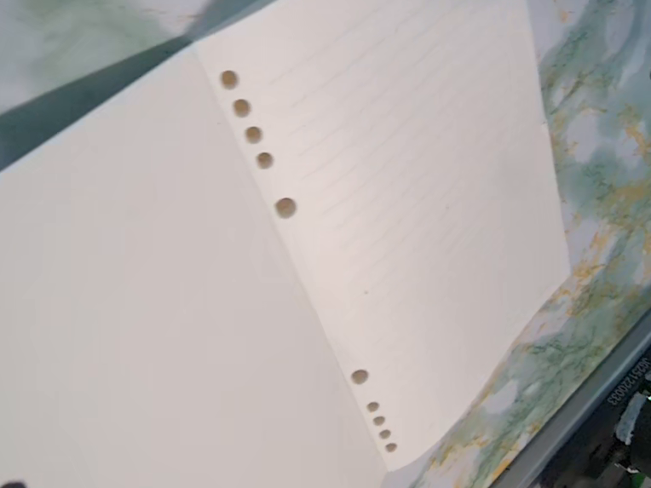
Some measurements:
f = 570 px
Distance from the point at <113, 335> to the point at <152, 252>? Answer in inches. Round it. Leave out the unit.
1
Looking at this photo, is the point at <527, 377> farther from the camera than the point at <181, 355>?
Yes
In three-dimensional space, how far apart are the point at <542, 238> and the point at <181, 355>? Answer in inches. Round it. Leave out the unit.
8
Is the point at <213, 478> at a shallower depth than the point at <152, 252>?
No
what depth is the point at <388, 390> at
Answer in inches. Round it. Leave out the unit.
11
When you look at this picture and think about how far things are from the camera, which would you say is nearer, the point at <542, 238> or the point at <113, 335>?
point at <113, 335>
